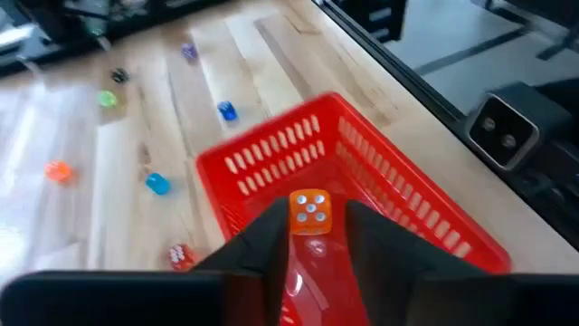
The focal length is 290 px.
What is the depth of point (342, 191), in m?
0.23
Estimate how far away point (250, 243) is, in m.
0.07
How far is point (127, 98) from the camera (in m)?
0.36
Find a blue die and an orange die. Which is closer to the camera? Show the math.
Blue die: at (159, 185), depth ≈ 25.4 cm
Orange die: at (310, 203), depth ≈ 10.4 cm
Compare the depths: 10.4 < 25.4
Closer to the camera: orange die
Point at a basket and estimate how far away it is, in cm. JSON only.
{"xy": [318, 148], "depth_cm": 24.2}
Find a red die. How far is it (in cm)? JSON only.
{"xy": [182, 258], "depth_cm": 20.7}
